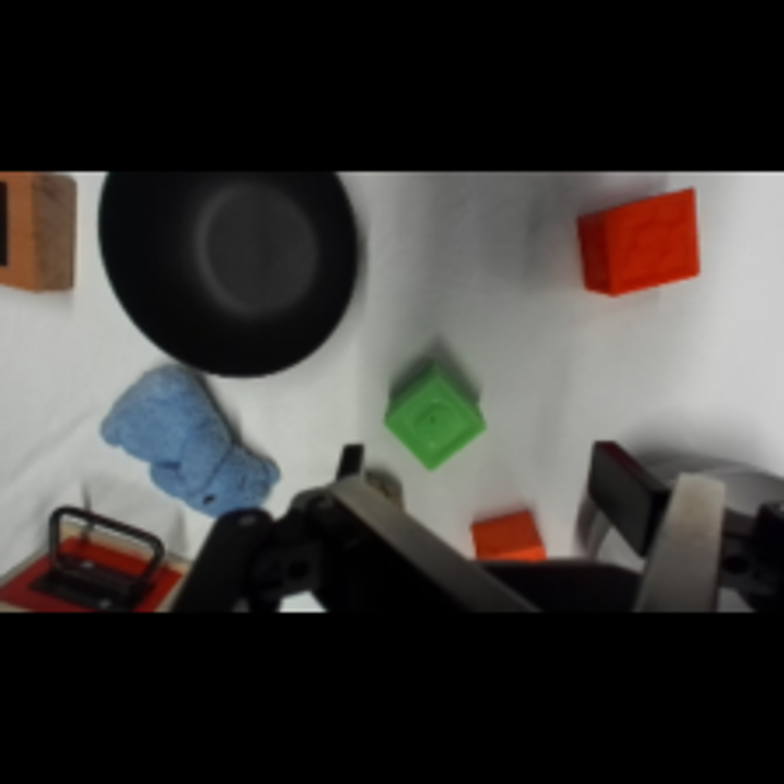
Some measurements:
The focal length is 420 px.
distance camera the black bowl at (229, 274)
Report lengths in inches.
About 13.4 in

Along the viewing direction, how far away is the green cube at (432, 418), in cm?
About 31.6 cm

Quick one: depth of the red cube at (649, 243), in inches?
About 10.7 in

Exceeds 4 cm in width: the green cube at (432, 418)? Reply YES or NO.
YES

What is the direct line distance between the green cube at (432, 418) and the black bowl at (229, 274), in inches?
About 7.8 in

